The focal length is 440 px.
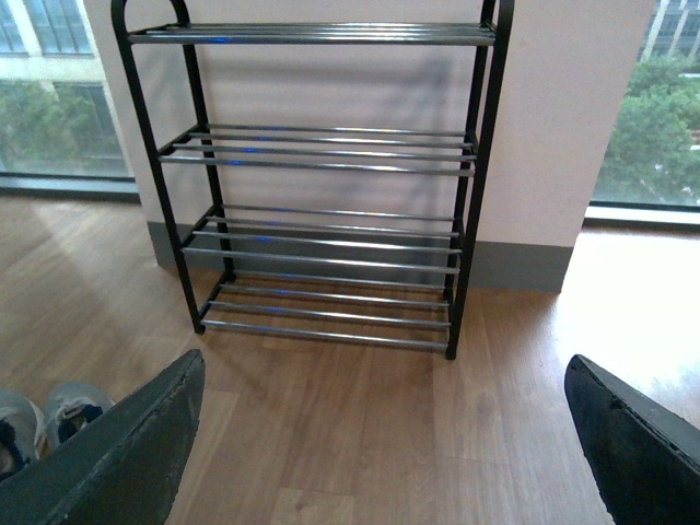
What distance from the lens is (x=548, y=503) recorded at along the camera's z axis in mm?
579

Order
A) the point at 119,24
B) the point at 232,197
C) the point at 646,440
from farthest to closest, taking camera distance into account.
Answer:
the point at 232,197 → the point at 119,24 → the point at 646,440

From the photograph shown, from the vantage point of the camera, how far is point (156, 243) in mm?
1057

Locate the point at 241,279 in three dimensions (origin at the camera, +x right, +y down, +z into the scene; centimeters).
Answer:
(-26.0, 2.8, 103.7)

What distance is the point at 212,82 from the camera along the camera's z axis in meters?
0.790

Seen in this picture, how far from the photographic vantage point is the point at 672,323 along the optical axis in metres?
0.881

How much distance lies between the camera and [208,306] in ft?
3.015

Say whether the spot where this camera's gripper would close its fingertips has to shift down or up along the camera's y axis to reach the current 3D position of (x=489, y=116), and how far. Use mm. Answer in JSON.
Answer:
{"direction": "up", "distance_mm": 209}

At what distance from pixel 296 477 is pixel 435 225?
1.860ft

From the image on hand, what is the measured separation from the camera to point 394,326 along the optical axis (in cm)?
88.7

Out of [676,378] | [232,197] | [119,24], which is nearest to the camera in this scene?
[119,24]

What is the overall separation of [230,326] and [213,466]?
11.56 inches

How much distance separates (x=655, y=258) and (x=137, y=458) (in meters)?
1.322

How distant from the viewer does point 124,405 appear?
78 millimetres

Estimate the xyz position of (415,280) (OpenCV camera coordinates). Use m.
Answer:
(0.149, 0.029, 1.005)

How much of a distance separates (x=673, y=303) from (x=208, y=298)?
100.8 centimetres

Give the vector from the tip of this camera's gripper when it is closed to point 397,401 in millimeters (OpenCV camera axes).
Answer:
(71, 201, 625)

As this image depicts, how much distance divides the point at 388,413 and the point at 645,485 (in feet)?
2.167

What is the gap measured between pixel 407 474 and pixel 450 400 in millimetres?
154

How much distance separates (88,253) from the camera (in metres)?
1.162

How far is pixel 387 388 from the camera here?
2.465ft

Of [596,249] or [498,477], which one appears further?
[596,249]

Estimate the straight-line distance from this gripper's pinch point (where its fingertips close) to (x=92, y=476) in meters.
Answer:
0.060

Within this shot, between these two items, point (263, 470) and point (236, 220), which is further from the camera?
point (236, 220)

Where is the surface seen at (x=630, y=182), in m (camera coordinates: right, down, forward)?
(0.770, -0.236, 1.186)

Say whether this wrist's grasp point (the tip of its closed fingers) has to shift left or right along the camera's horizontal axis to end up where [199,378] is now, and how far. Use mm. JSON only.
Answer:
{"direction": "left", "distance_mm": 41}

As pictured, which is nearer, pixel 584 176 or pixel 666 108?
pixel 584 176
